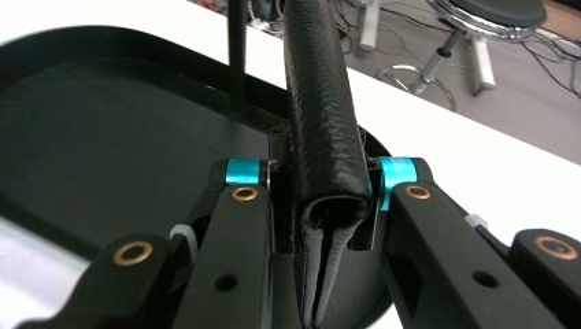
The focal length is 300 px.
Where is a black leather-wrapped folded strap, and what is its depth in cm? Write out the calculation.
Position in the image: (322, 103)
Edge pixels: (293, 164), (366, 161)
Size in pixels = √((366 − 293)² + (164 − 161)²) = 73 px
Actual size ≈ 1.9 cm
Distance from the camera = focal length × actual size ÷ size in pixels = 300 × 1.9 ÷ 73 = 7.8 cm
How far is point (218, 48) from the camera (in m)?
0.265
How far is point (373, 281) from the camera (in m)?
0.167
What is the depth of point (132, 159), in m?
0.189
